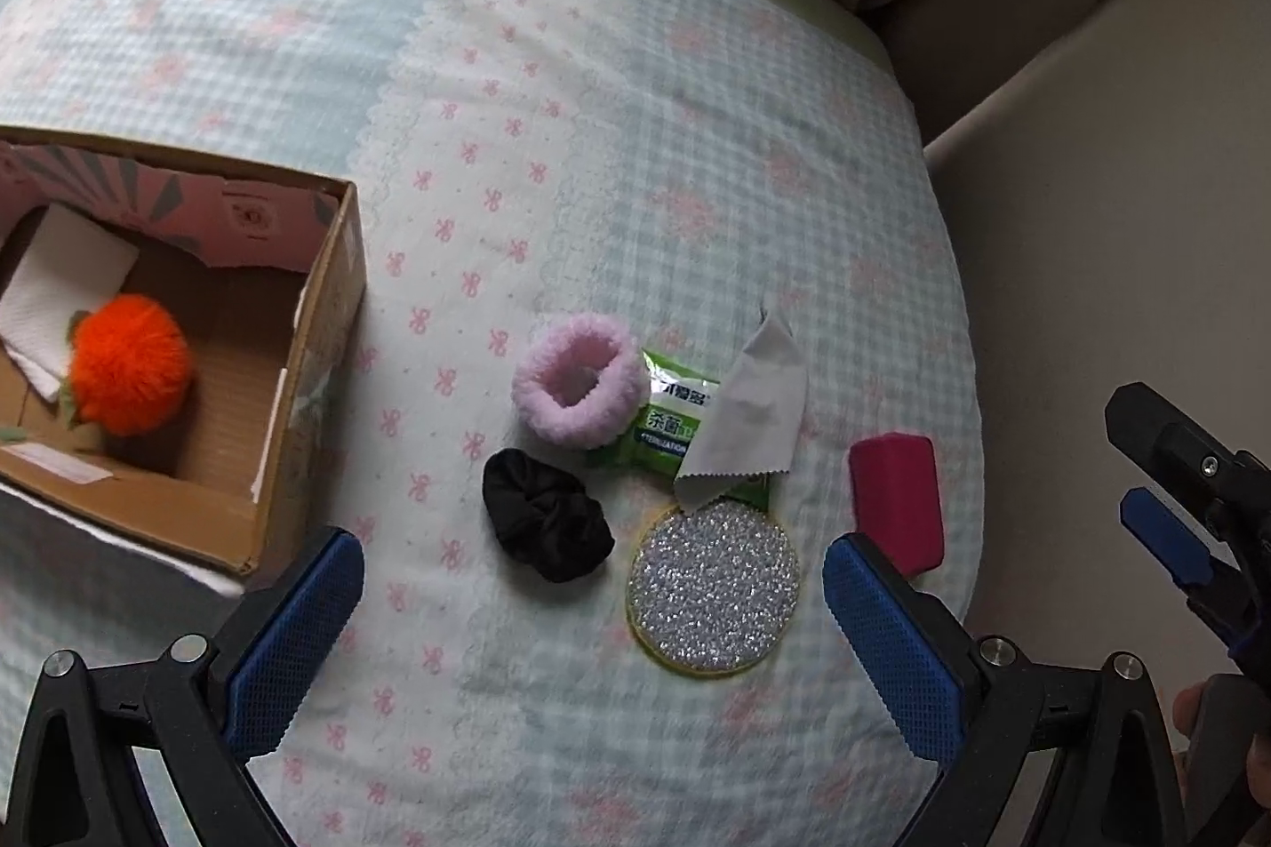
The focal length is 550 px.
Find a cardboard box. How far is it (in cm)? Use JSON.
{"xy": [212, 490], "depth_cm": 23.1}
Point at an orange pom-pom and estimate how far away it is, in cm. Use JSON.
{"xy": [129, 377], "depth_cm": 19.3}
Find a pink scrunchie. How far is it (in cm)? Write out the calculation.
Location: (583, 381)
Edges: (534, 431), (631, 334)
Apparent span = √((631 − 534)² + (431 − 334)²) = 137 px
Actual span ≈ 6.7 cm
Depth = focal length × actual span / apparent span = 550 × 6.7 / 137 = 26.9 cm
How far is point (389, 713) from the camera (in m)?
0.24
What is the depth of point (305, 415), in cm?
20.6
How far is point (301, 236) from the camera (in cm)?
24.6
